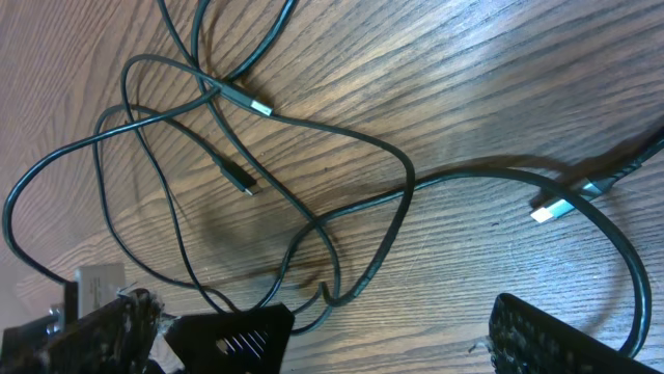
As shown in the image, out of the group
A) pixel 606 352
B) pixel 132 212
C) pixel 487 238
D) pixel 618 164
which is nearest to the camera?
pixel 606 352

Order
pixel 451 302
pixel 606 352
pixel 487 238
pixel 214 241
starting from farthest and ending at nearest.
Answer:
1. pixel 214 241
2. pixel 451 302
3. pixel 487 238
4. pixel 606 352

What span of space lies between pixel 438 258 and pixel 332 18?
139 millimetres

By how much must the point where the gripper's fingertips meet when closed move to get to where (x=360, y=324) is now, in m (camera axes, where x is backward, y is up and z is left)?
(-0.146, -0.065, -0.023)

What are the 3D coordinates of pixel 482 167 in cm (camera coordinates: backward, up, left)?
(-15.9, 0.8, -7.3)

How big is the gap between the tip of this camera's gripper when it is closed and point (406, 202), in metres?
0.102

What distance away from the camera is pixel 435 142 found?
16.5cm

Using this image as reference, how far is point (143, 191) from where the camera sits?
1.023 feet

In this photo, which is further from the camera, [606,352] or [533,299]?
[533,299]

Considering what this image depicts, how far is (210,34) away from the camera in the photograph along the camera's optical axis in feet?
0.675

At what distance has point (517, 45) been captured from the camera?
13.4cm

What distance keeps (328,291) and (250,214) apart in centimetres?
8.0

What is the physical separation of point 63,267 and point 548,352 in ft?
2.067

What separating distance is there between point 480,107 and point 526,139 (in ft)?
0.078

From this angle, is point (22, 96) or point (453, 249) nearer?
point (453, 249)

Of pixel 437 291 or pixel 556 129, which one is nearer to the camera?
pixel 556 129

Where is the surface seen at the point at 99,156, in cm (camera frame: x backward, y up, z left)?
(-32.6, 2.8, 22.5)

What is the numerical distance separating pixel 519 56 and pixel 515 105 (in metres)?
0.020

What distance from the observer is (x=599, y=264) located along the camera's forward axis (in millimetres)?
151

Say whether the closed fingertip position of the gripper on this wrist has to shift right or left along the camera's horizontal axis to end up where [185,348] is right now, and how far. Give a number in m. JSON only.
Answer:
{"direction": "left", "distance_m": 0.070}

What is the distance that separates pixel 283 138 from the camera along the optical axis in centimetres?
20.9

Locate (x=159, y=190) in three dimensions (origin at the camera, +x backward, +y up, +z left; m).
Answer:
(-0.298, -0.005, 0.151)

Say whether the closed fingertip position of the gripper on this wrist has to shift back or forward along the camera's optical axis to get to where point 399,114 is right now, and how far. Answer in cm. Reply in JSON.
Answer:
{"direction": "forward", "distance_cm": 7.4}

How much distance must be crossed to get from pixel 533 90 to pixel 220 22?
0.171 m

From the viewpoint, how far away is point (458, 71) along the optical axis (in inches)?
5.84

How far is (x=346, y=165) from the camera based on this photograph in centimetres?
19.5

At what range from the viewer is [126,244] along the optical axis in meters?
0.372
